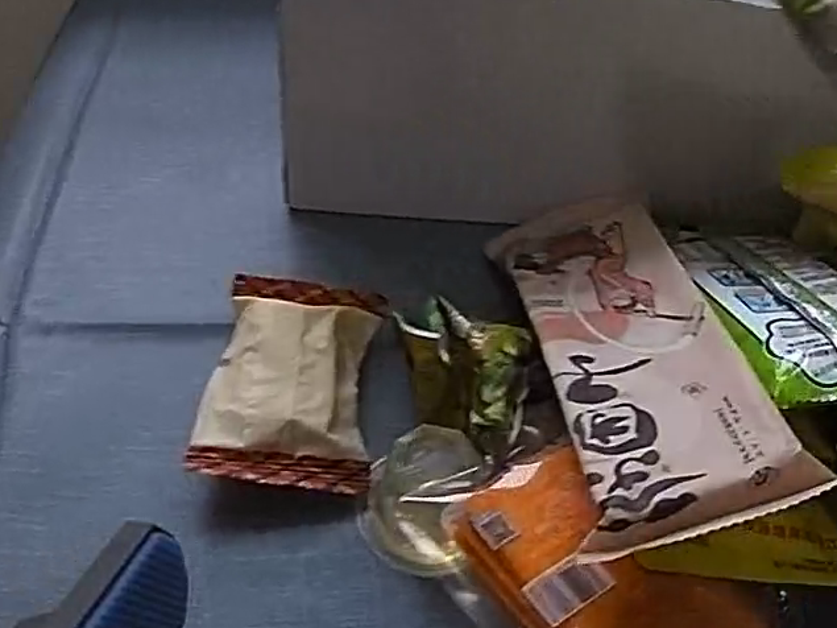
Which side of the image centre is crowded by the small brown-edged wrapper near (285, 384), left or right?
Left.
After the small brown-edged wrapper near (285, 384) and the green packet near (819, 318) trade places, the small brown-edged wrapper near (285, 384) ends up on which side of where it started in the image, left or right?
Right.
Does dragging the green packet near (819, 318) leftward take it away from the middle of the image?
No.
